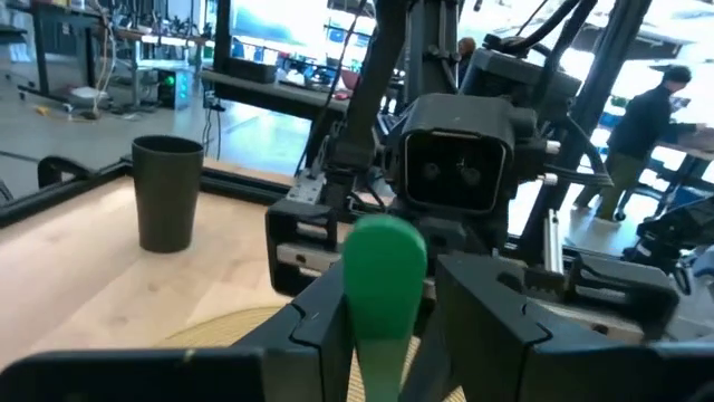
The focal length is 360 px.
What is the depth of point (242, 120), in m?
4.154
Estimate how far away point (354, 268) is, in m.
0.079
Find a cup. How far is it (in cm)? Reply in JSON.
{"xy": [167, 156], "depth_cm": 39.2}
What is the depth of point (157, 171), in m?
0.394
